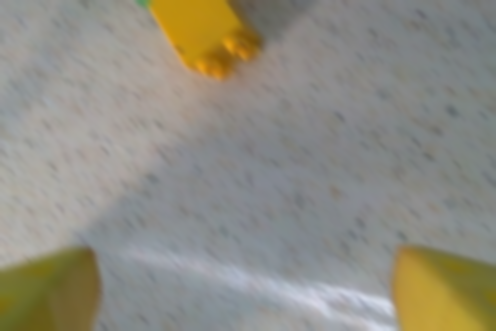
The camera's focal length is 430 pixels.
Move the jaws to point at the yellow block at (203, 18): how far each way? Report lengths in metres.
0.017 m to the left and 0.026 m up, roughly.
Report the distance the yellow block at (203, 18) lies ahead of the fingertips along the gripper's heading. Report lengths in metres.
0.116 m in the pointing direction.
